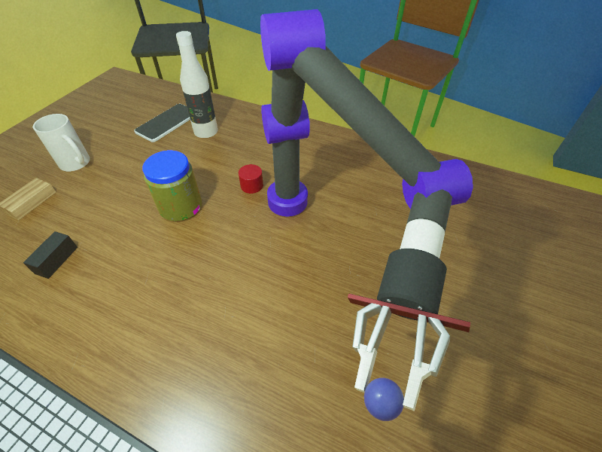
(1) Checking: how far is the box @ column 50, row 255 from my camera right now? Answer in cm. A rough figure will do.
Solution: It's 61 centimetres away.
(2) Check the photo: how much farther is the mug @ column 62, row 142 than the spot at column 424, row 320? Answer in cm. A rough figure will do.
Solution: It's 36 centimetres farther away.
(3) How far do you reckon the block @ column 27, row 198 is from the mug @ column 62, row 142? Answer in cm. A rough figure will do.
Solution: Just about 13 centimetres.
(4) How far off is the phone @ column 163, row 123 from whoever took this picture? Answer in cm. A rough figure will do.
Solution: Roughly 91 centimetres from the viewpoint.
